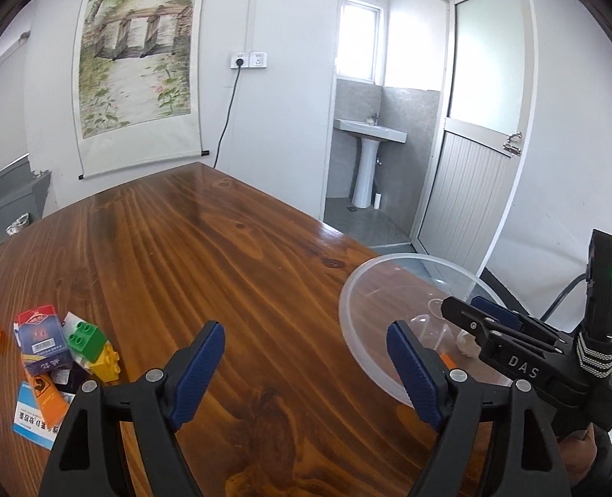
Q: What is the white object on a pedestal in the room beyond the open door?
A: It is a washbasin.
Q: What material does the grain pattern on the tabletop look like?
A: Wood
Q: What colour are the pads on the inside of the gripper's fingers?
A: The pads are dark blue.
Q: distance camera the yellow brick at pixel (x=108, y=361)
Round it.
A: 16cm
